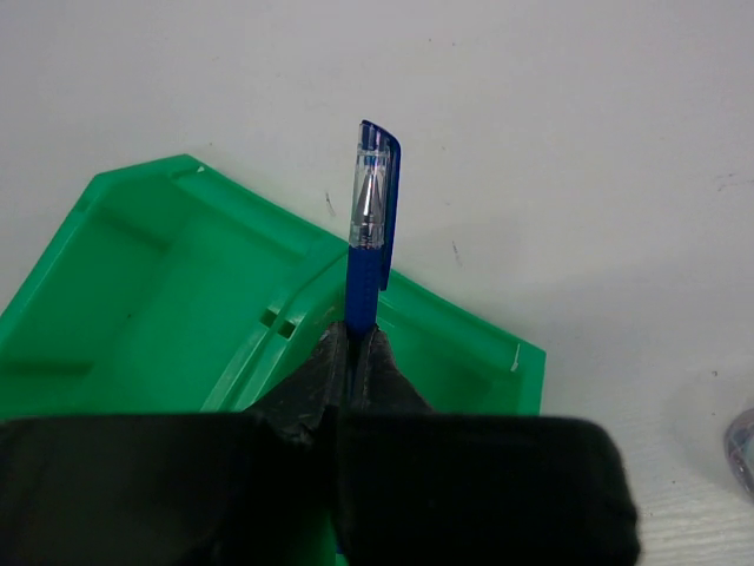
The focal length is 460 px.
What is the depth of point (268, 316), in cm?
21.1
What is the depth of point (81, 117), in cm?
32.6
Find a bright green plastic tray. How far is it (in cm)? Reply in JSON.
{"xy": [177, 295], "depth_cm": 29.4}
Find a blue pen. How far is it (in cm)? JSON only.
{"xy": [378, 158], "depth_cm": 13.4}
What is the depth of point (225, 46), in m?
0.323
